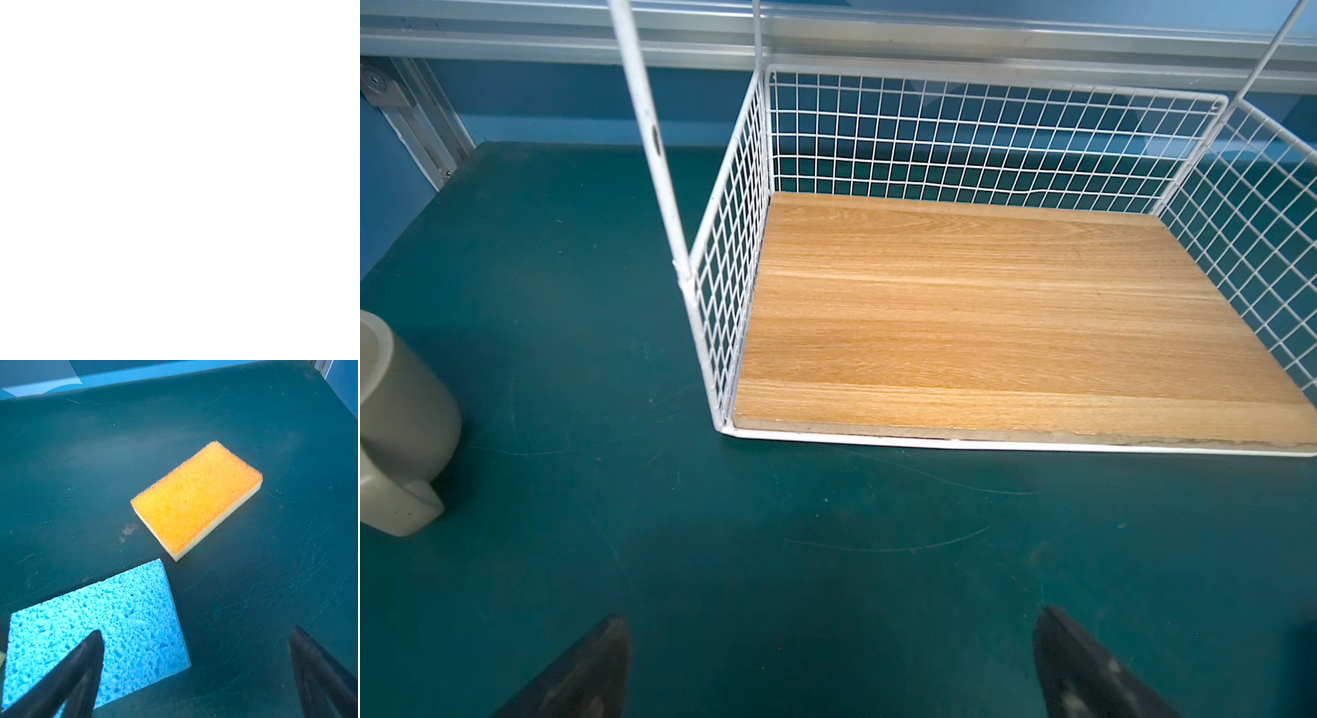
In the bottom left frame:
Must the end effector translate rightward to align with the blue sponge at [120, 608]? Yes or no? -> no
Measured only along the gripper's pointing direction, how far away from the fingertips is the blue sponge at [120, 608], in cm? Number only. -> 5
